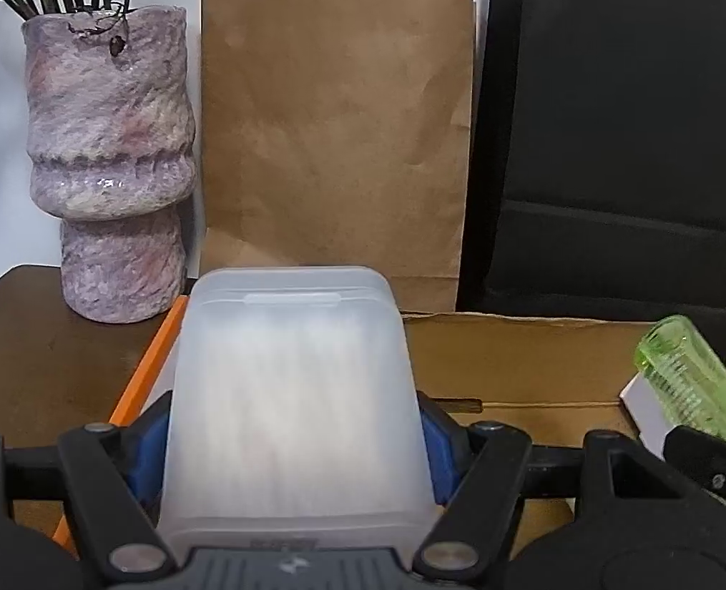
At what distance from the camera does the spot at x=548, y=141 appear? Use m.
0.324 m
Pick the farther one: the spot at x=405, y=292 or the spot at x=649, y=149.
the spot at x=405, y=292
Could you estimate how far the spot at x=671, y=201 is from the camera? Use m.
0.336 m
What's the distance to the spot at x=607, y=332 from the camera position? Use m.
0.328 m
